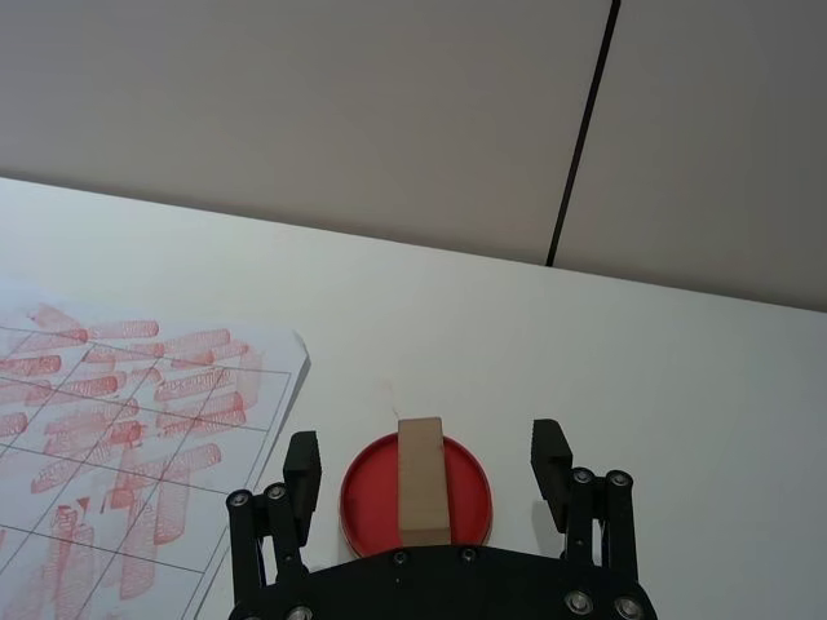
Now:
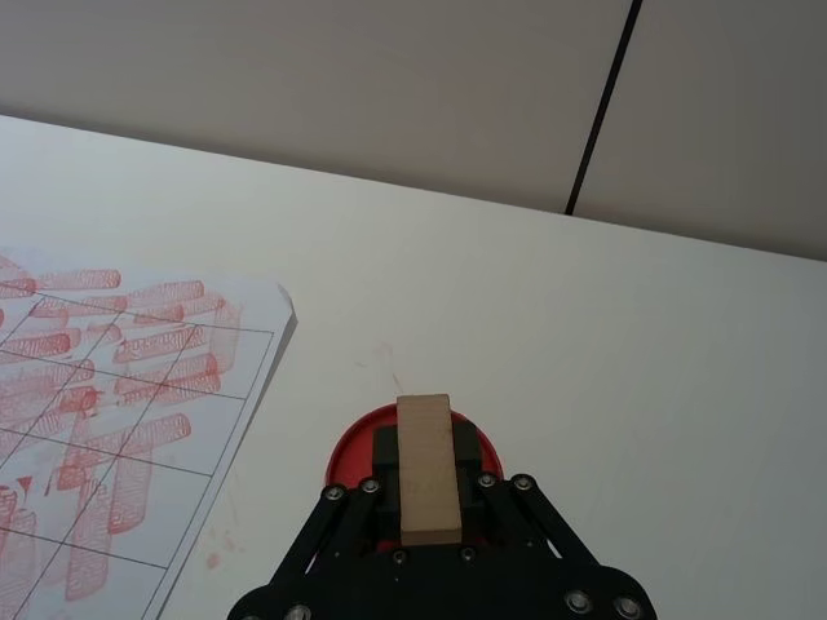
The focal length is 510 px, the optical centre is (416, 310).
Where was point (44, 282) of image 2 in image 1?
[94, 332]
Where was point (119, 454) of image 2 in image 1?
[161, 478]
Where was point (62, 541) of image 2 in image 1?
[116, 551]
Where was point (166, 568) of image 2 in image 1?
[202, 573]
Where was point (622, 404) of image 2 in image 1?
[593, 430]
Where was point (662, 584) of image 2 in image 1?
hidden
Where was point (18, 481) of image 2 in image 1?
[78, 501]
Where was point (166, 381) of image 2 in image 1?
[199, 416]
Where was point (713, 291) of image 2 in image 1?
[676, 330]
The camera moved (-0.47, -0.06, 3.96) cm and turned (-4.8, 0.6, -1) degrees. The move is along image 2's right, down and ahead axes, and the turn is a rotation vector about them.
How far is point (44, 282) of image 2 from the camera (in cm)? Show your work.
In image 1: (94, 332)
Lens distortion: small
Corrected for the turn = (94, 332) rotated by (4.8, -0.6, 1) degrees = (86, 284)
Parallax in x = 86 − 44 = 42 px
Pixels from centre = 86 − 416 = -330 px
Depth = (focal length × move right − pixels from centre × move ahead) ÷ parallax = (510 × (-0.47) − (-330) × 3.96) ÷ 42 = (-239.7 − (-1306.8)) ÷ 42 = 1067.1 ÷ 42 = 25.4 cm
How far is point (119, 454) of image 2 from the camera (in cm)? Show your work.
In image 1: (161, 478)
Lens distortion: small
Corrected for the turn = (161, 478) rotated by (4.8, -0.6, 1) degrees = (158, 428)
Parallax in x = 158 − 119 = 39 px
Pixels from centre = 158 − 416 = -258 px
Depth = (focal length × move right − pixels from centre × move ahead) ÷ parallax = (510 × (-0.47) − (-258) × 3.96) ÷ 39 = (-239.7 − (-1021.68)) ÷ 39 = 781.98 ÷ 39 = 20.1 cm
